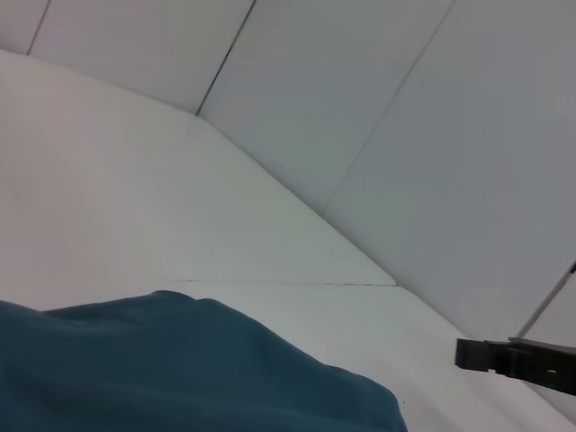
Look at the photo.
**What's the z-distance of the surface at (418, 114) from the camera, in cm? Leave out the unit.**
90

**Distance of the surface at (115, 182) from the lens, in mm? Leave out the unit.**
624

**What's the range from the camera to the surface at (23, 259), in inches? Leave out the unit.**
16

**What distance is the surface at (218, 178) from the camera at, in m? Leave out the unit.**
0.85

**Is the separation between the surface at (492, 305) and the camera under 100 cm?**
Yes

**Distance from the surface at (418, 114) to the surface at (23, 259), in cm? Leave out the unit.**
68

